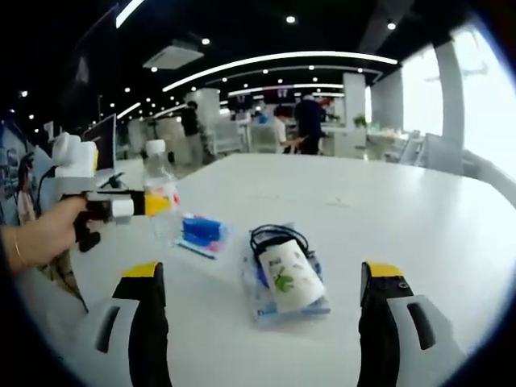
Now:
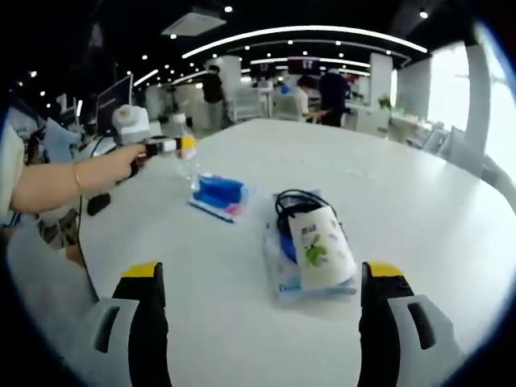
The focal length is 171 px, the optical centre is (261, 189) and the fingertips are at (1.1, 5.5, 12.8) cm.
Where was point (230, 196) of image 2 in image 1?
[210, 235]
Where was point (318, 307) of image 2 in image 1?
[294, 327]
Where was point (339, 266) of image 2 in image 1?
[305, 291]
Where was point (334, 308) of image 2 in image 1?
[311, 326]
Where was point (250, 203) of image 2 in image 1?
[229, 240]
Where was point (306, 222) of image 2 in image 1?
[272, 256]
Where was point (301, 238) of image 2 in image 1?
[269, 269]
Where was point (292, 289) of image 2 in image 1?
[269, 312]
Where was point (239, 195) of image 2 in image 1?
[218, 234]
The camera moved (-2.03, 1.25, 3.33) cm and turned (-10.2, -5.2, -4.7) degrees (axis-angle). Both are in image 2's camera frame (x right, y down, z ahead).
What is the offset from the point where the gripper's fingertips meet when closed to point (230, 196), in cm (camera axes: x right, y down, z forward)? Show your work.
Match in image 1: (210, 235)
Lens distortion: small
With the camera's turn undone = (210, 235) rotated by (10.2, 5.2, 4.7) degrees = (226, 199)
Parallax in x = 226 - 230 = -4 px, too small to triangulate
Depth by eye ~ 32.8 cm
Right of the camera ~ -6.1 cm
Down from the camera ~ 1.2 cm
Offset = (right, down, depth) - fingertips = (-6.1, 1.2, 32.8) - (1.1, 5.5, 12.8) = (-7.2, -4.3, 20.0) cm
Is that point where the fingertips would close? no
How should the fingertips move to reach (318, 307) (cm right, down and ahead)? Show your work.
Match in image 1: (294, 327)
Lens distortion: too large to triangulate
Depth by eye ~ 16.5 cm
Right of the camera ~ 6.9 cm
Down from the camera ~ 14.4 cm
Offset = (right, down, depth) - fingertips = (6.9, 14.4, 16.5) - (1.1, 5.5, 12.8) = (5.8, 8.9, 3.7) cm
Is that point where the fingertips would close? no
